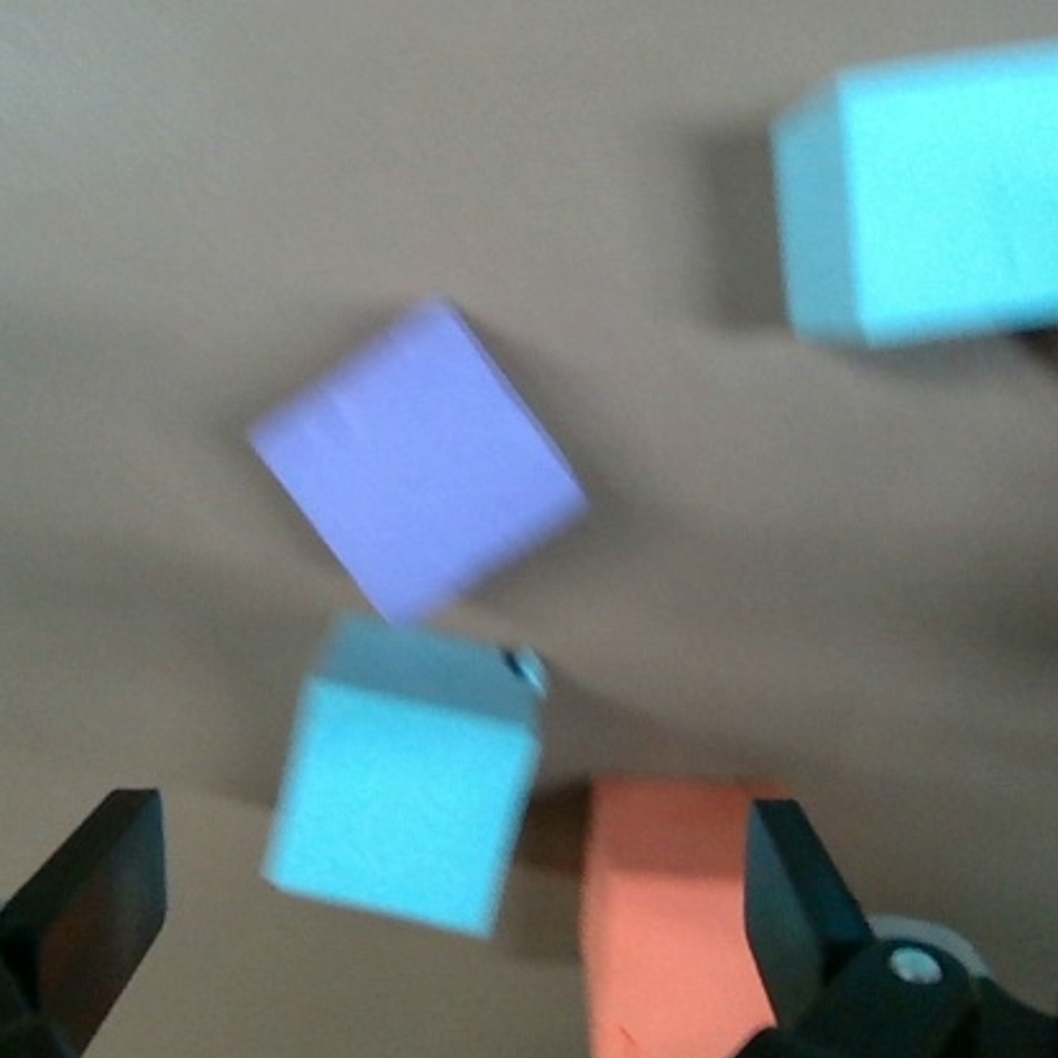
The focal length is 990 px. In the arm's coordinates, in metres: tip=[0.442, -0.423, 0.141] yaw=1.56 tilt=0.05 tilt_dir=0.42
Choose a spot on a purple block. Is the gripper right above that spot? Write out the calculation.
Purple block: pixel (428, 476)
Where the gripper would land: (476, 609)
Error right in the picture: about -0.010 m
Error up in the picture: about 0.051 m
Picture right, in the arm's axes = (cos(yaw), sin(yaw)) = (cos(1.56), sin(1.56)) = (0.011, 1.000)
Picture up, in the arm's axes = (-sin(yaw), cos(yaw)) = (-1.000, 0.011)
Move = error right * picture right + error up * picture up = -0.010 * (0.011, 1.000) + 0.051 * (-1.000, 0.011) = (-0.051, -0.009) m
Goal = tip + move = (0.442, -0.423) + (-0.051, -0.009) = (0.391, -0.432) m
Length of the move = sqrt((-0.051)^2 + (-0.009)^2) = 0.052 m
Lined up (within 0.02 m)? 0.052 >= 0.02, so no
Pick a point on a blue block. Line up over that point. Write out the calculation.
Blue block: pixel (934, 175)
Where the gripper would land: (476, 609)
Error right in the picture: about 0.113 m
Error up in the picture: about 0.120 m
Picture right, in the arm's axes = (cos(yaw), sin(yaw)) = (cos(1.56), sin(1.56)) = (0.011, 1.000)
Picture up, in the arm's axes = (-sin(yaw), cos(yaw)) = (-1.000, 0.011)
Move = error right * picture right + error up * picture up = 0.113 * (0.011, 1.000) + 0.120 * (-1.000, 0.011) = (-0.119, 0.114) m
Goal = tip + move = (0.442, -0.423) + (-0.119, 0.114) = (0.323, -0.309) m
Length of the move = sqrt((-0.119)^2 + 0.114^2) = 0.165 m
Lined up before moving (within 0.02 m)? 0.165 >= 0.02, so no
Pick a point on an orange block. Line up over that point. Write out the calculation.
Orange block: pixel (673, 985)
Where the gripper would land: (476, 609)
Error right in the picture: about 0.051 m
Error up in the picture: about -0.089 m
Picture right, in the arm's axes = (cos(yaw), sin(yaw)) = (cos(1.56), sin(1.56)) = (0.011, 1.000)
Picture up, in the arm's axes = (-sin(yaw), cos(yaw)) = (-1.000, 0.011)
Move = error right * picture right + error up * picture up = 0.051 * (0.011, 1.000) + (-0.089) * (-1.000, 0.011) = (0.090, 0.050) m
Goal = tip + move = (0.442, -0.423) + (0.090, 0.050) = (0.532, -0.373) m
Length of the move = sqrt(0.090^2 + 0.050^2) = 0.103 m
Lined up before moving (within 0.02 m)? 0.103 >= 0.02, so no
